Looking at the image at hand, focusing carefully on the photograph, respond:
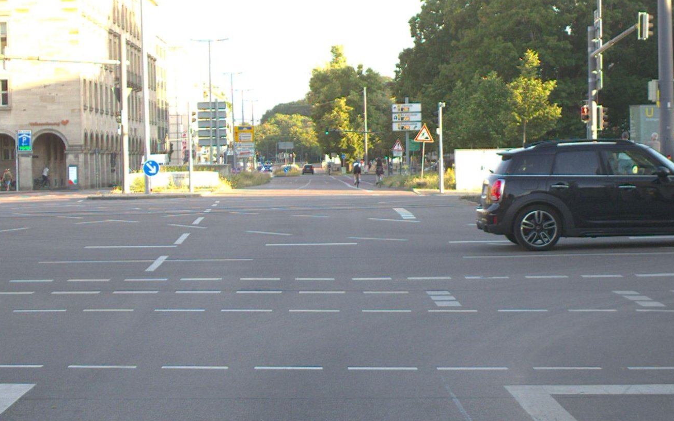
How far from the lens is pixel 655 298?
19186mm

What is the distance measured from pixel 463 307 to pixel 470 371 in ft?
15.9

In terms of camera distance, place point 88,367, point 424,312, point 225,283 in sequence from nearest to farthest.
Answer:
point 88,367, point 424,312, point 225,283

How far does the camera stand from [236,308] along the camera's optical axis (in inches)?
709

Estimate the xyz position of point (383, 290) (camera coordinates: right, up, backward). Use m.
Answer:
(0.54, -0.91, -20.42)

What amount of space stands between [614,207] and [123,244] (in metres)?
8.09

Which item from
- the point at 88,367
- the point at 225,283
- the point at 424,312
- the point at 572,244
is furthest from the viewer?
the point at 572,244

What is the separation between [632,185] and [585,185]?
26.7 inches

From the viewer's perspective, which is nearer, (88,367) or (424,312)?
(88,367)

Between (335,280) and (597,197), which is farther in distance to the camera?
(597,197)

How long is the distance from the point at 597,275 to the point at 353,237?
27.5 feet

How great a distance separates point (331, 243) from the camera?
93.5 ft

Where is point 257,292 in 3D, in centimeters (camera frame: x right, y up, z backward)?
(-90, -92, -2006)

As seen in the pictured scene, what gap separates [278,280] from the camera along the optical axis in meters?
21.6

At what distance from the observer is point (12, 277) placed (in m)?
22.3

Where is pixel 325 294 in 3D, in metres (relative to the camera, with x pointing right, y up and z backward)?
(-0.13, -0.94, -19.75)

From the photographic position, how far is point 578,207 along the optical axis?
2590cm

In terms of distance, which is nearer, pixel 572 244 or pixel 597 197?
pixel 597 197

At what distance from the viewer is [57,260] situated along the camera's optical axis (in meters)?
25.1

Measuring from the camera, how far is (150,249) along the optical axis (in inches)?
1089

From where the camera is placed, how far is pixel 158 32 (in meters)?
64.6

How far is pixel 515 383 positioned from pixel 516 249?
1411 centimetres

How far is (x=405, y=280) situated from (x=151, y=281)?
3.09 metres
